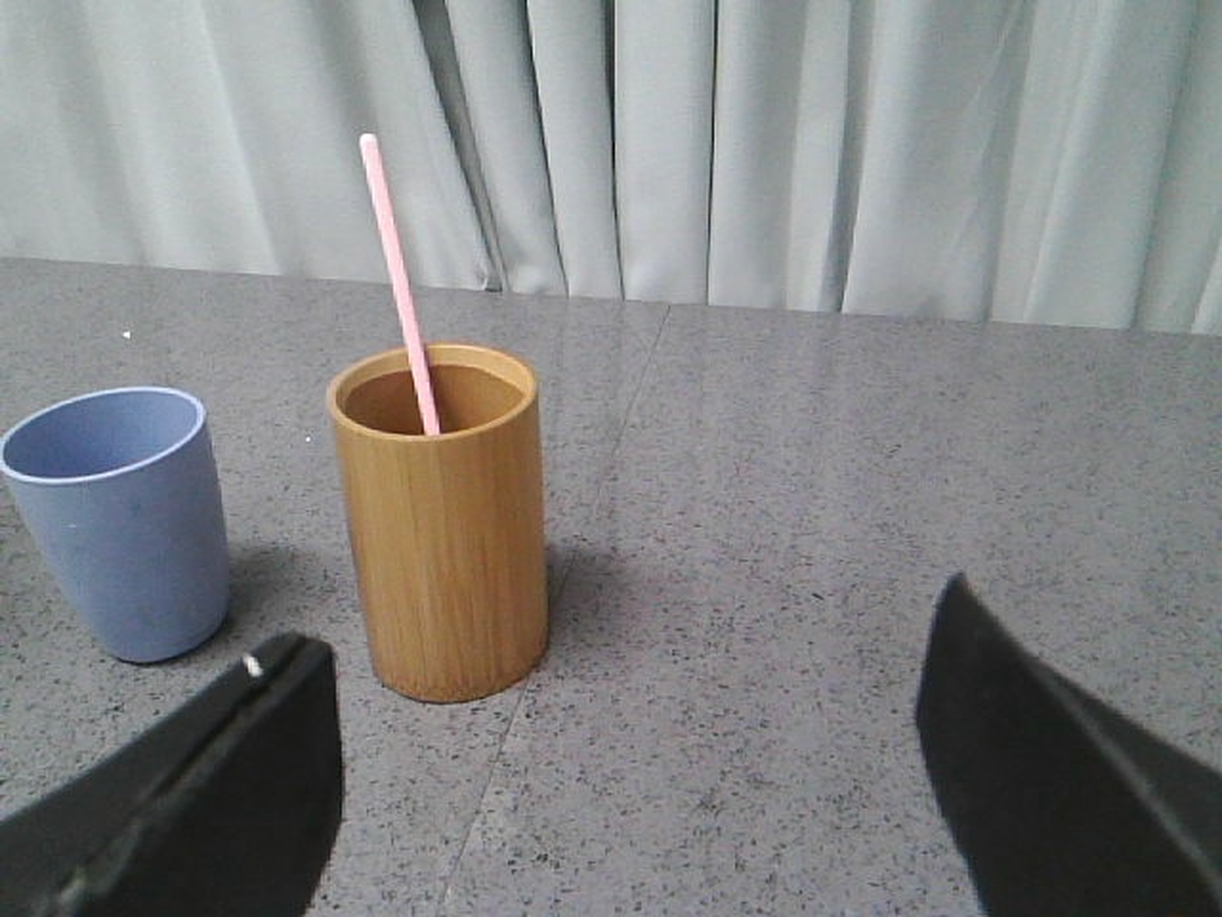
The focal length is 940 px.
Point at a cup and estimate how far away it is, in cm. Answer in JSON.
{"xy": [119, 518], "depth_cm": 37.1}
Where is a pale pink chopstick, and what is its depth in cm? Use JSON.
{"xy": [400, 279], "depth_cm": 38.5}
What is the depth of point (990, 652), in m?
0.100
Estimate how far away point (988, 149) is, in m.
0.688
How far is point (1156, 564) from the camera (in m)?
0.475
